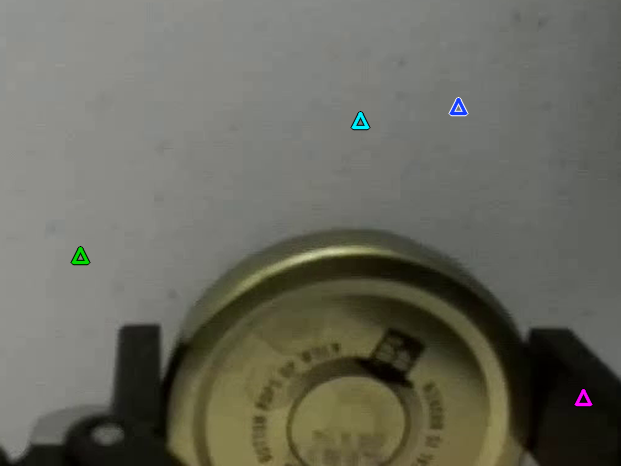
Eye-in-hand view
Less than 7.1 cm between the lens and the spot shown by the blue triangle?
No.
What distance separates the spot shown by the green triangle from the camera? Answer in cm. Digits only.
17.2
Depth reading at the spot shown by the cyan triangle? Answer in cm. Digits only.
17.0
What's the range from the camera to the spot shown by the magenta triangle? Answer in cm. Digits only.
14.9
